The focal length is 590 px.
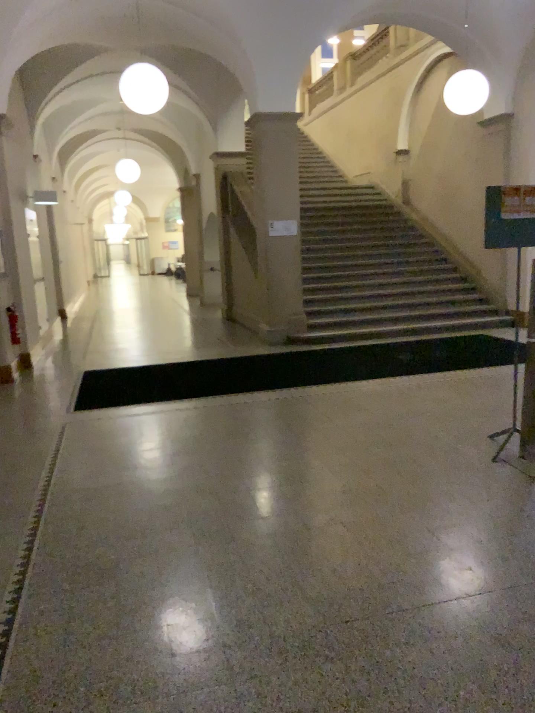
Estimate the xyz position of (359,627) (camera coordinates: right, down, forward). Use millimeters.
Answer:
(369, 1102, 2355)

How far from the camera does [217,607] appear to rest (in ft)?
8.25

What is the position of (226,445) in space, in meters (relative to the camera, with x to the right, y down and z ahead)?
(-0.31, 0.73, 4.50)

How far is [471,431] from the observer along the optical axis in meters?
4.50

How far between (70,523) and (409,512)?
1.90 meters

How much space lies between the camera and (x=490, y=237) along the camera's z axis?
388cm

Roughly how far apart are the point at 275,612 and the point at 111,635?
0.66m

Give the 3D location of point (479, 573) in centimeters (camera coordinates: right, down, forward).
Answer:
(96, 101, 267)

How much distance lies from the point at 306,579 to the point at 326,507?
75 cm

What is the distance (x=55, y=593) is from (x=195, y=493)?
3.74 feet

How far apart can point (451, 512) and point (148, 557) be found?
1639 millimetres

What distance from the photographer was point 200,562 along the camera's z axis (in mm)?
2875

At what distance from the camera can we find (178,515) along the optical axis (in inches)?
133

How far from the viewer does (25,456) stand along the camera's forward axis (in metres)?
4.43

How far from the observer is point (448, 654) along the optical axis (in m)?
2.19

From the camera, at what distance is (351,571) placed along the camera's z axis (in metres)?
2.75

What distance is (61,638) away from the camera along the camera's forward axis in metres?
2.36
